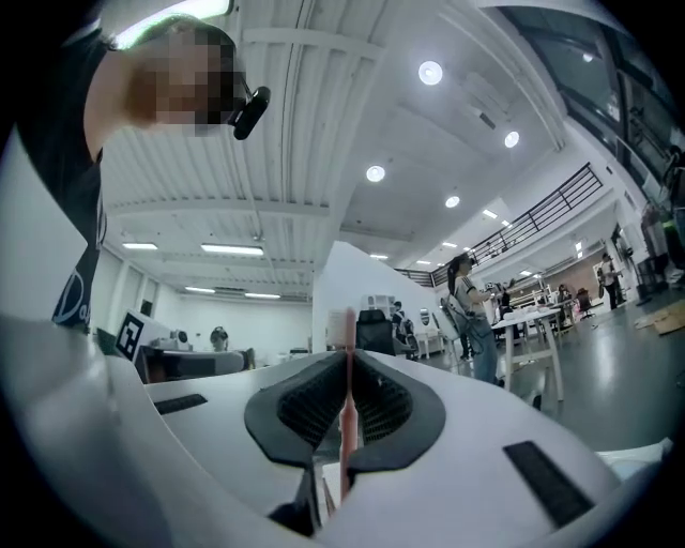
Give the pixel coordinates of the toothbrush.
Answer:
[348, 322]

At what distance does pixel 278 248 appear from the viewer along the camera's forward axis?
126.51 inches

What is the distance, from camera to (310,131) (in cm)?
124.9

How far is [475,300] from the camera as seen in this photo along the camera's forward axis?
4.443 ft

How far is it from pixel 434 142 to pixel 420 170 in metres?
1.06

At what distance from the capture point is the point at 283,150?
139.1 cm

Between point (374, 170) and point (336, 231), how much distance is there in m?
2.85

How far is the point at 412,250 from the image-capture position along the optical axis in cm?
900.0

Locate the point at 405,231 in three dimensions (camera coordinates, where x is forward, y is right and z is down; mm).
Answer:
(7799, 2809, -2030)

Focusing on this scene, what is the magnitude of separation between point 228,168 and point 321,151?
112.9cm

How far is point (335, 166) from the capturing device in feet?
5.25

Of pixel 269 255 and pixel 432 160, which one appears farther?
pixel 432 160

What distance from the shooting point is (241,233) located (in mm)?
2591

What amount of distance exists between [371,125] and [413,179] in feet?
16.07

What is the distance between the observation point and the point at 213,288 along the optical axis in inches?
175.71

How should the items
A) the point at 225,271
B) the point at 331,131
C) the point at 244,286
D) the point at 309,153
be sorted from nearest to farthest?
the point at 331,131 → the point at 309,153 → the point at 225,271 → the point at 244,286

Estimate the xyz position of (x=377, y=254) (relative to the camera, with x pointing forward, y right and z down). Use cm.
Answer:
(946.6, 164.9, -104.8)

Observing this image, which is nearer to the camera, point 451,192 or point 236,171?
point 236,171
